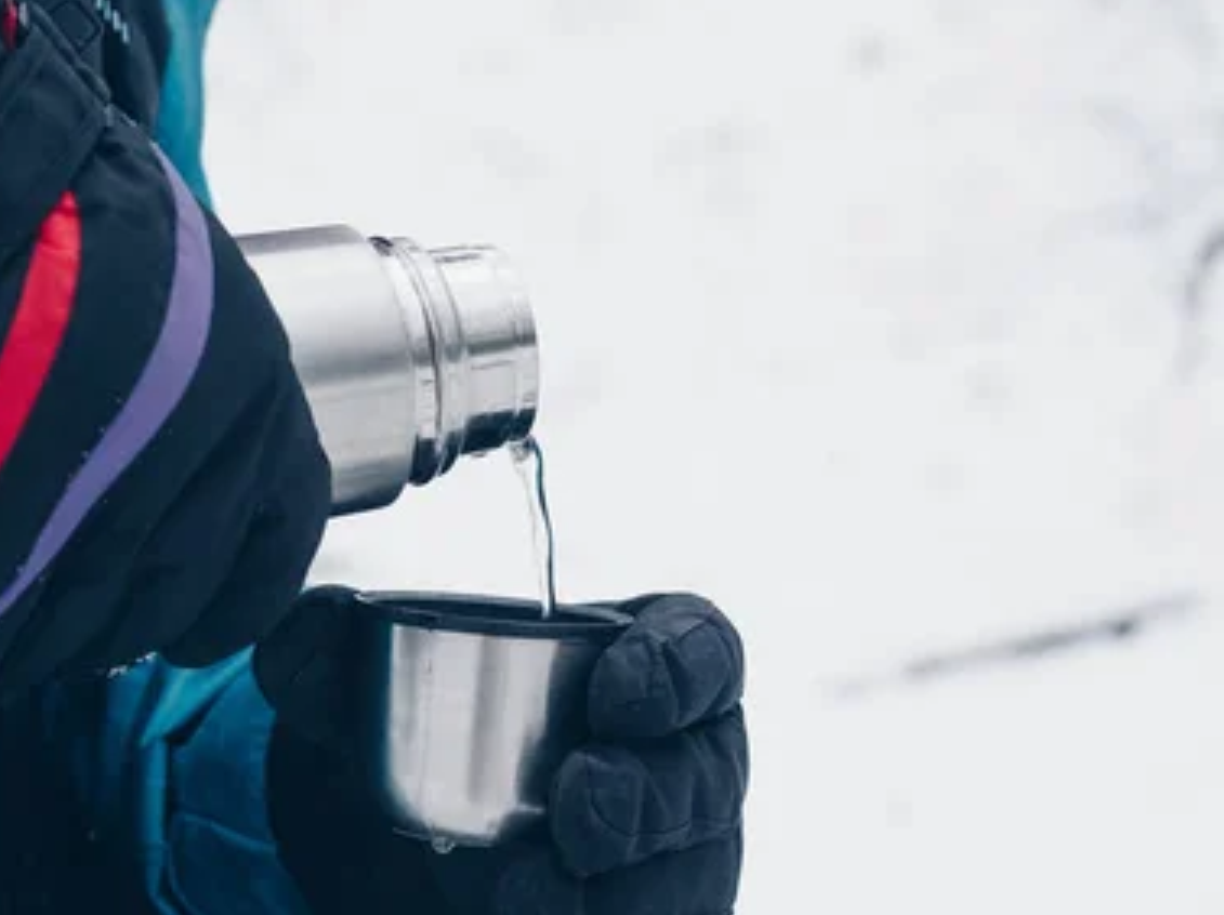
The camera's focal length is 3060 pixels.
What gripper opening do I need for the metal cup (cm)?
7.0
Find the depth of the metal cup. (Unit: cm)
82.3
